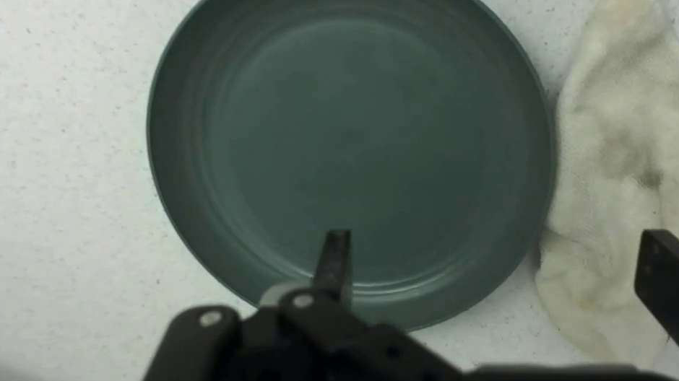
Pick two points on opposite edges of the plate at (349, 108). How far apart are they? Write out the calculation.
Real size: about 25.6 cm
Edge pixels: (150, 101), (554, 167)
Apparent size = sqrt((554 - 150)^2 + (167 - 101)^2) = 409 px
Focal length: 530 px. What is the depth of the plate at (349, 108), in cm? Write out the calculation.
Distance = focal length * real size / apparent size = 530 * 25.6 / 409 = 33.2 cm
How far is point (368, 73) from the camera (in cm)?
33.1
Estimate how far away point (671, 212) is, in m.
0.312
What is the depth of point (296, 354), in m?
0.113
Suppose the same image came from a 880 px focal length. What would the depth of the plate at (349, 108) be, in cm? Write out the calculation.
Distance = focal length * real size / apparent size = 880 * 25.6 / 409 = 55.1 cm
